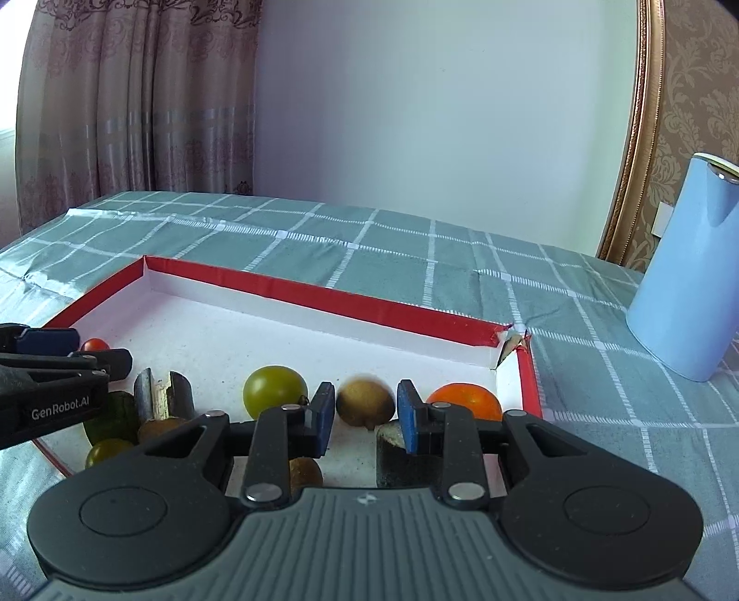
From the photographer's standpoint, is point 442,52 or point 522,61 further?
point 442,52

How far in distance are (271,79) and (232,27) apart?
268 mm

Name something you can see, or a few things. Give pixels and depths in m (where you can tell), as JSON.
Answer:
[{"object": "light blue jug", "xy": [688, 278]}, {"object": "orange tomato", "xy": [464, 400]}, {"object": "brown round fruit", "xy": [365, 400], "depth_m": 0.132}, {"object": "green tomato", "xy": [275, 389], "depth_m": 0.166}]

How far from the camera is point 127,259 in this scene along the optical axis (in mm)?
325

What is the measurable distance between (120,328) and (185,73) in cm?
95.6

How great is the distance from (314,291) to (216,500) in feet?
0.657

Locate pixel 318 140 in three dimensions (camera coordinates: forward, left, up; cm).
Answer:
(105.8, 15.9, 56.1)

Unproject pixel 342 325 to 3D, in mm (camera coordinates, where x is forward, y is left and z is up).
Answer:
(247, 16, -12)

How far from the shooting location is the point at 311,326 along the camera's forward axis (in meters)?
0.252

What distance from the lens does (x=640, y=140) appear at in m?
0.552

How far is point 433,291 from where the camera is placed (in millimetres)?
332

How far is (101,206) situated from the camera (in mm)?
496

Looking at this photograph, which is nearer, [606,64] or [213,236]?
[213,236]

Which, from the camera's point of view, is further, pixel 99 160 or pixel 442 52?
pixel 442 52

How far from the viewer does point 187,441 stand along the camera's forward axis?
0.247ft

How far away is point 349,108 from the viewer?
0.962 meters

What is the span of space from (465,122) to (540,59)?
0.985 feet

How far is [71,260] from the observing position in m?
0.314
